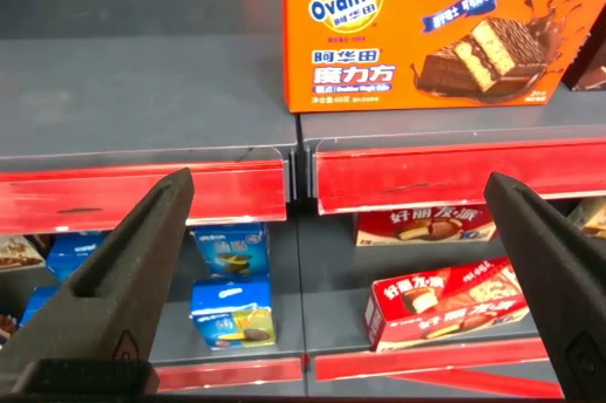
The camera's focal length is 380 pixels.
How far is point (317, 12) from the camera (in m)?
0.198
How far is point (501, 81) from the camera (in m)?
0.238
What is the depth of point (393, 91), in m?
0.240
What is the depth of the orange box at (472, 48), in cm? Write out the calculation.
Physical size ~ 17.3 cm
Edges: (285, 48), (579, 48)
Size in pixels = 579 - 285 = 294 px
Distance from the camera = focal length * physical size / size in pixels = 380 * 17.3 / 294 = 22.4 cm
